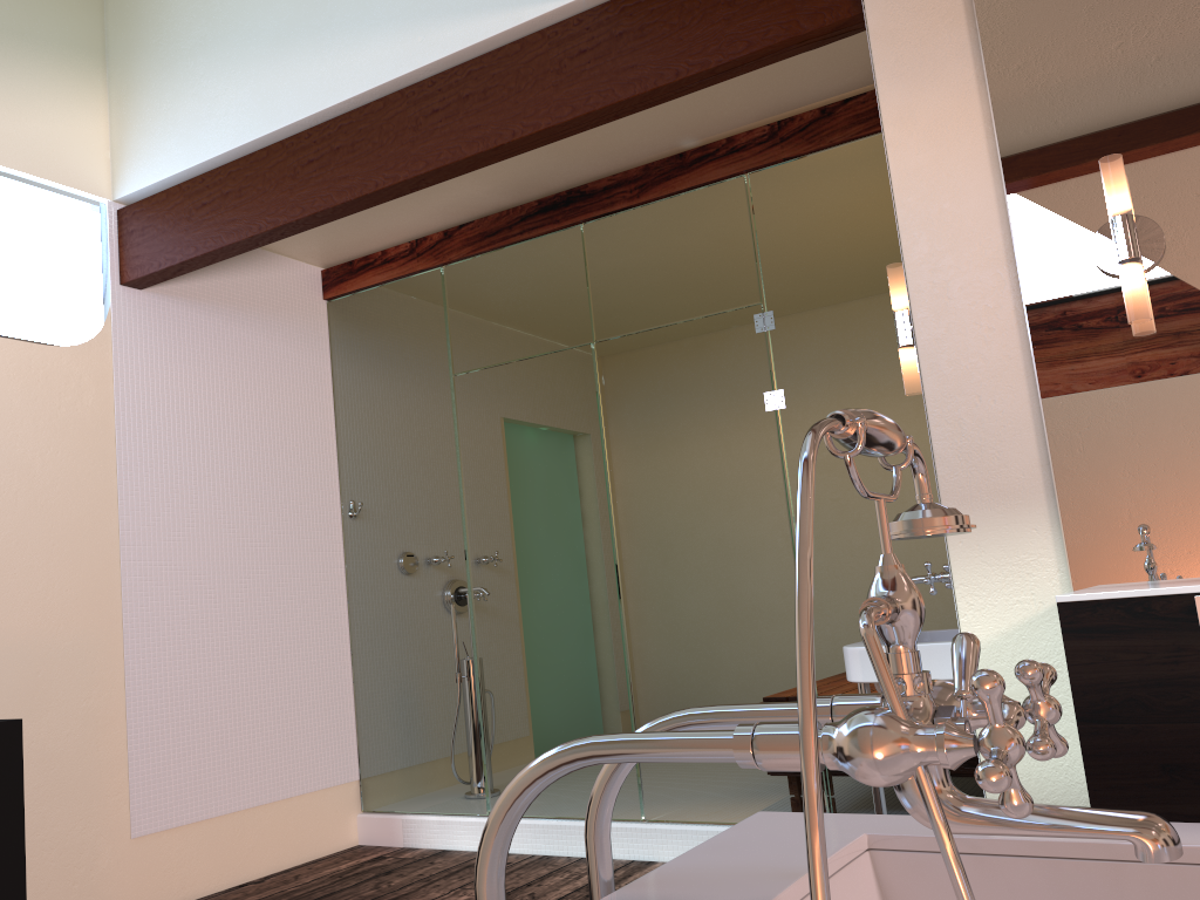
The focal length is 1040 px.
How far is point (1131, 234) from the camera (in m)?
1.970
